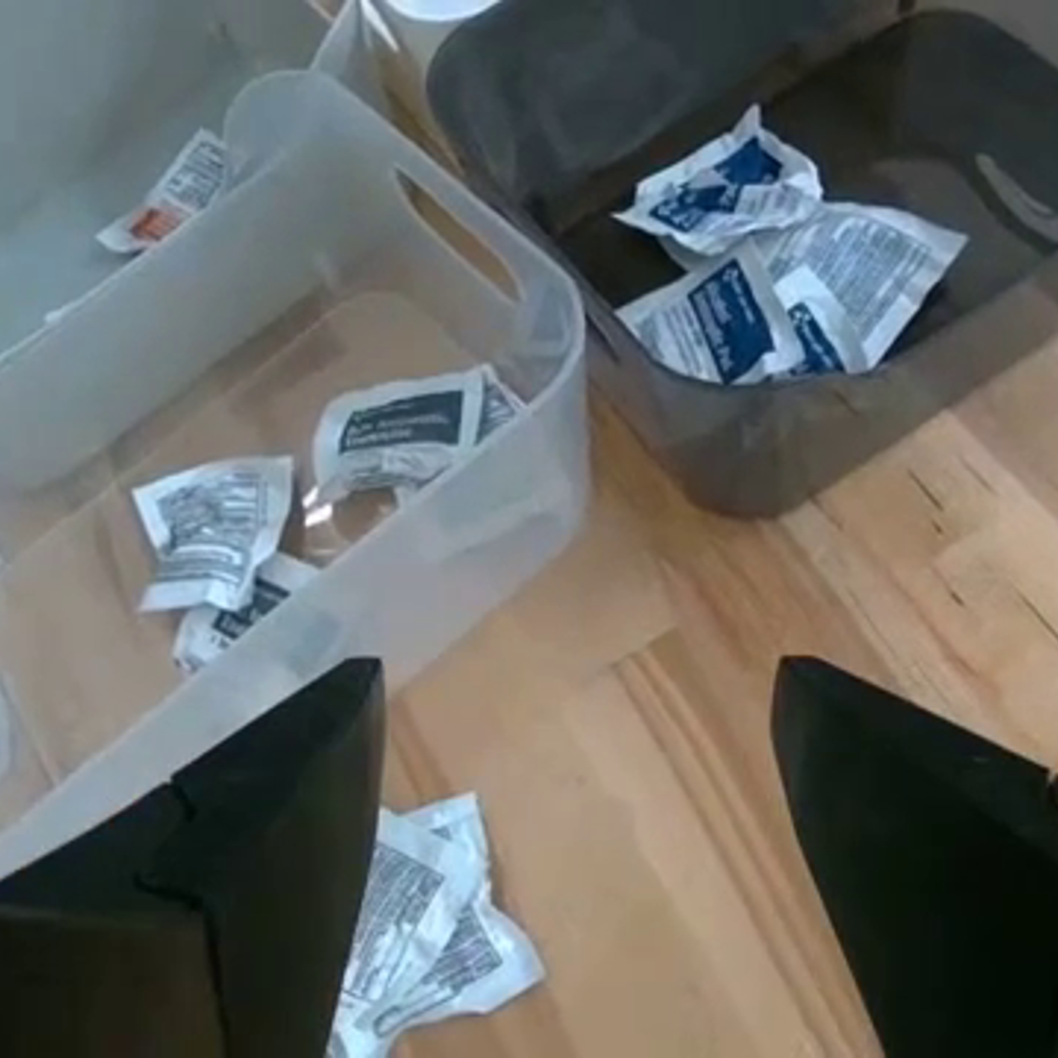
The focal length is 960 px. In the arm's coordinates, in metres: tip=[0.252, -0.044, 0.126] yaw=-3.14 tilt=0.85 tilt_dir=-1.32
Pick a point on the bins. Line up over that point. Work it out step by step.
Bins: at (480, 524)
Where the gripper would land: (702, 855)
Error right in the picture: about -0.041 m
Error up in the picture: about 0.069 m
Picture right, in the arm's axes = (cos(yaw), sin(yaw)) = (cos(-3.14), sin(-3.14)) = (-1.000, -0.002)
Picture up, in the arm's axes = (-sin(yaw), cos(yaw)) = (0.002, -1.000)
Move = error right * picture right + error up * picture up = -0.041 * (-1.000, -0.002) + 0.069 * (0.002, -1.000) = (0.041, -0.069) m
Target = tip + move = (0.252, -0.044) + (0.041, -0.069) = (0.293, -0.113) m
Length of the move = sqrt(0.041^2 + (-0.069)^2) = 0.080 m
Lined up before moving (within 0.02 m)? 0.080 >= 0.02, so no
